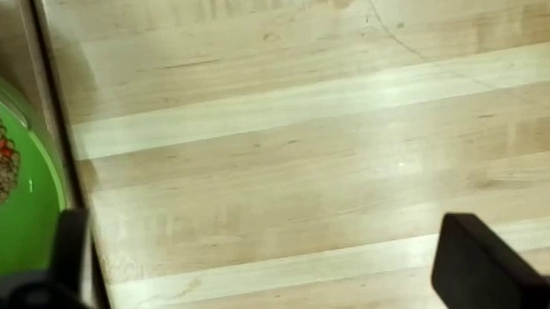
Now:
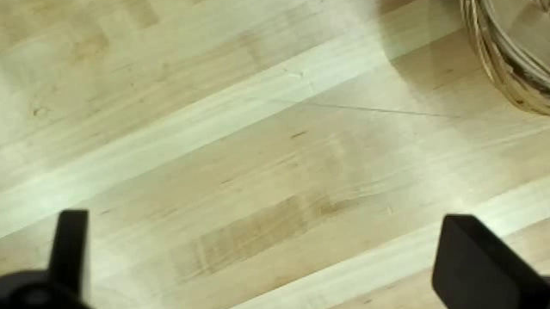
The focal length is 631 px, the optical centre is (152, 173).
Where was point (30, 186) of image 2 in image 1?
[235, 102]
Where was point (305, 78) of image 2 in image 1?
[512, 69]
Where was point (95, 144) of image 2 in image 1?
[308, 80]
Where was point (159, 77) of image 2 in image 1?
[390, 34]
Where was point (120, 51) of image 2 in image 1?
[365, 0]
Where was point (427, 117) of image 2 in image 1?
out of view
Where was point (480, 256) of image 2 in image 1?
on the gripper
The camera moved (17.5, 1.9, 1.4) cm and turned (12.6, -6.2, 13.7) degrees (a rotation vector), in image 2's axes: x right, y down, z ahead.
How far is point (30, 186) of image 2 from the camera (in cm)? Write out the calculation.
Same point in image 1: (235, 102)
Lens distortion: small
Without the rotation = (235, 102) rotated by (-12.6, 6.2, -13.7) degrees = (302, 214)
Parallax in x = 302 - 30 = 272 px
Pixels from centre = 302 - 152 = 150 px
Depth = (focal length * move right - pixels from centre * move ahead) / parallax = (631 * 17.5 - 150 * 1.4) / 272 = (11042.5 - 210) / 272 = 10832.5 / 272 = 39.8 cm
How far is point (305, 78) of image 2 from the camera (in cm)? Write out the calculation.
Same point in image 1: (512, 69)
Lens distortion: small
Without the rotation = (512, 69) rotated by (-12.6, 6.2, -13.7) degrees = (576, 111)
Parallax in x = 576 - 305 = 271 px
Pixels from centre = 576 - 152 = 424 px
Depth = (focal length * move right - pixels from centre * move ahead) / parallax = (631 * 17.5 - 424 * 1.4) / 271 = (11042.5 - 593.6) / 271 = 10448.9 / 271 = 38.6 cm
